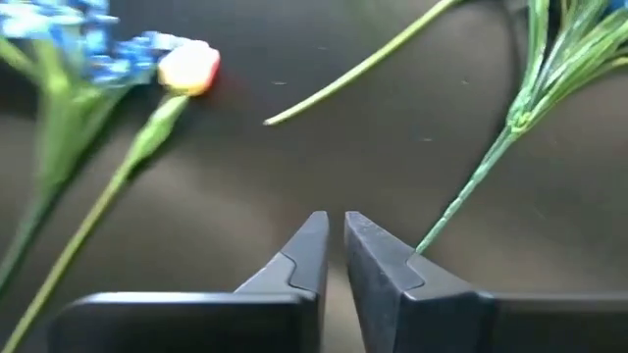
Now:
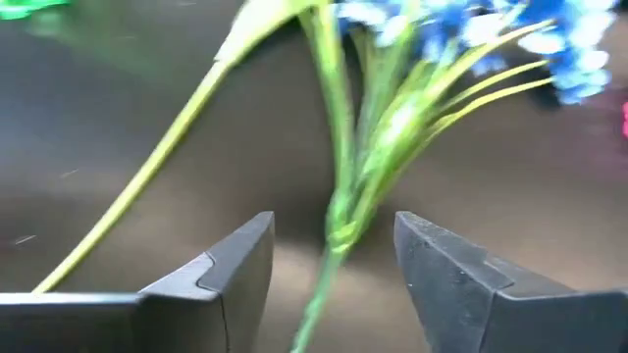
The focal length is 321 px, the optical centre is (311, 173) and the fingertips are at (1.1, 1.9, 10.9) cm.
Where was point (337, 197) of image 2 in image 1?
[524, 93]
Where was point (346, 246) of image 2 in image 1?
[524, 128]
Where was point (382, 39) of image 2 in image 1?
out of view
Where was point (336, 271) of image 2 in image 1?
[510, 144]
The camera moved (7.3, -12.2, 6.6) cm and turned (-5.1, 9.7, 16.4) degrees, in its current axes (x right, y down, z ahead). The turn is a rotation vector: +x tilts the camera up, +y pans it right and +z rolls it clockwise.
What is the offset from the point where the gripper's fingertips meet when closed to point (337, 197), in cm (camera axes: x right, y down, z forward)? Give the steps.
Same point in image 1: (524, 93)
Lens distortion: small
Without the rotation = (524, 93) rotated by (5.1, -9.7, -16.4) degrees = (427, 23)
Shift in y = 23 − 197 = -174 px
Pixels from centre = 23 − 173 = -150 px
Depth = (focal length × move down − pixels from centre × move ahead) / shift = (321 × (-12.2) − (-150) × 6.6) / (-174) = (-3916.2 − (-990)) / (-174) = -2926.2 / (-174) = 16.8 cm
Right of the camera = (x − centre x) × depth / focal length = (337 − 311) × 16.8 / 321 = 1.4 cm
Down from the camera = (y − centre y) × depth / focal length = (197 − 173) × 16.8 / 321 = 1.3 cm
Offset = (right, down, depth) − fingertips = (1.4, 1.3, 16.8) − (1.1, 1.9, 10.9) = (0.3, -0.6, 5.9) cm
If I closed now, would that point be between the fingertips? no
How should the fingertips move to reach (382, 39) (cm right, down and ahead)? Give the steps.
Same point in image 1: out of view, so can't triangulate
Depth by eye ≈ 16.0 cm
Right of the camera = (x − centre x) × depth / focal length = (382 − 311) × 16.0 / 321 = 3.5 cm
Down from the camera = (y − centre y) × depth / focal length = (39 − 173) × 16.0 / 321 = -6.7 cm
Offset = (right, down, depth) − fingertips = (3.5, -6.7, 16.0) − (1.1, 1.9, 10.9) = (2.4, -8.6, 5.1) cm
If I closed now, would that point be between the fingertips? no
